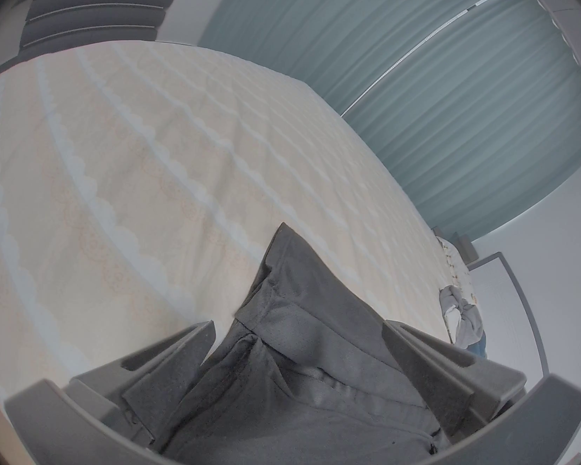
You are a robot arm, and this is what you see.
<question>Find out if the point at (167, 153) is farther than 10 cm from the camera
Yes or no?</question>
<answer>yes</answer>
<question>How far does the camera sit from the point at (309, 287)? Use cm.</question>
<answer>It's roughly 17.0 cm from the lens.</answer>
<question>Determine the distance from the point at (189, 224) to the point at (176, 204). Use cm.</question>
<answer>It's about 2.2 cm.</answer>
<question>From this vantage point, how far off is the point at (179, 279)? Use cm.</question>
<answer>11.4 cm.</answer>
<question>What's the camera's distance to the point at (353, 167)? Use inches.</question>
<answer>19.8 in, roughly.</answer>
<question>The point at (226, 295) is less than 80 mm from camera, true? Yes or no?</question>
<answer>no</answer>
